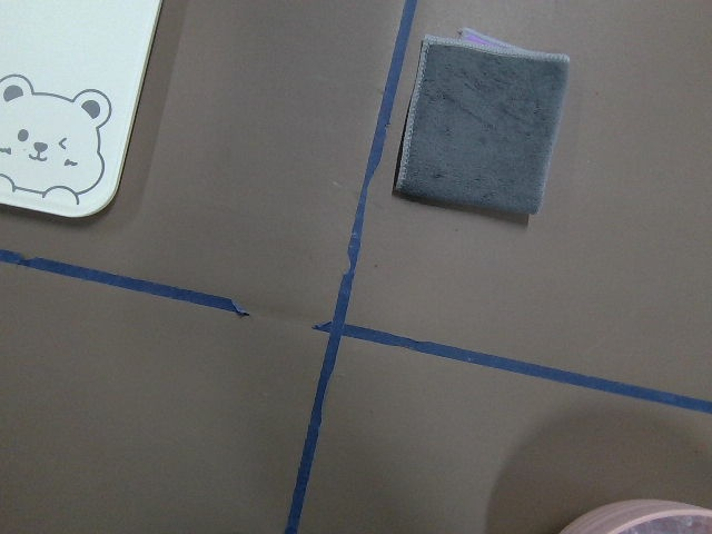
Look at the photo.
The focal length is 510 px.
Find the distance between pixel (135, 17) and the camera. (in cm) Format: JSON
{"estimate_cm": 44.2}
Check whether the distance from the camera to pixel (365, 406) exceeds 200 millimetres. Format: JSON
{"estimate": true}
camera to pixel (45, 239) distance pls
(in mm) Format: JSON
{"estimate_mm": 427}
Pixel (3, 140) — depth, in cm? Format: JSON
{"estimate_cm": 43.2}
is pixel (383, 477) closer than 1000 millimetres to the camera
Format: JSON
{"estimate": true}
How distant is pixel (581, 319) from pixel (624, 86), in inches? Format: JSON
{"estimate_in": 8.1}
